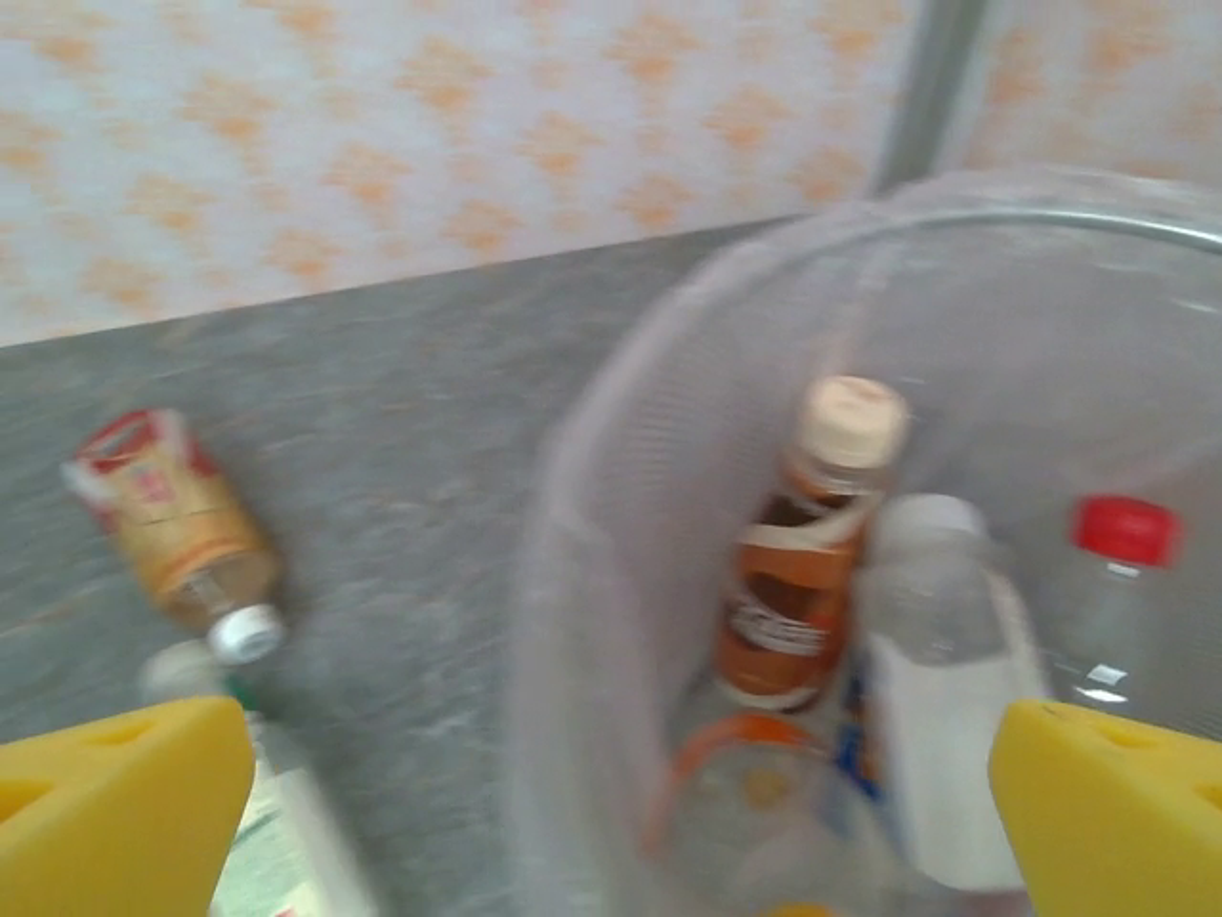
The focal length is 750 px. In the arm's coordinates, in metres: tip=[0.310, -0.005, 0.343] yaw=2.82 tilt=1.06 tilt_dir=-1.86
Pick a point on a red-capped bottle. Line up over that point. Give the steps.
Red-capped bottle: at (1114, 583)
Going straight down, the gripper lands at: (665, 903)
Error right in the picture: about 0.172 m
Error up in the picture: about 0.091 m
Picture right, in the arm's axes = (cos(yaw), sin(yaw)) = (cos(2.82), sin(2.82)) = (-0.949, 0.316)
Picture up, in the arm's axes = (-sin(yaw), cos(yaw)) = (-0.316, -0.949)
Move = error right * picture right + error up * picture up = 0.172 * (-0.949, 0.316) + 0.091 * (-0.316, -0.949) = (-0.192, -0.032) m
Target = tip + move = (0.310, -0.005) + (-0.192, -0.032) = (0.118, -0.037) m
Distance to move = sqrt((-0.192)^2 + (-0.032)^2) = 0.195 m
Lined up to begin with (within 0.02 m)? 0.195 >= 0.02, so no
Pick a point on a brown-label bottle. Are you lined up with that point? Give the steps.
Brown-label bottle: at (806, 545)
Going straight down, the gripper lands at: (665, 903)
Error right in the picture: about 0.060 m
Error up in the picture: about 0.105 m
Picture right, in the arm's axes = (cos(yaw), sin(yaw)) = (cos(2.82), sin(2.82)) = (-0.949, 0.316)
Picture up, in the arm's axes = (-sin(yaw), cos(yaw)) = (-0.316, -0.949)
Move = error right * picture right + error up * picture up = 0.060 * (-0.949, 0.316) + 0.105 * (-0.316, -0.949) = (-0.090, -0.081) m
Target = tip + move = (0.310, -0.005) + (-0.090, -0.081) = (0.220, -0.086) m
Distance to move = sqrt((-0.090)^2 + (-0.081)^2) = 0.121 m
Lined up (within 0.02 m)? 0.121 >= 0.02, so no
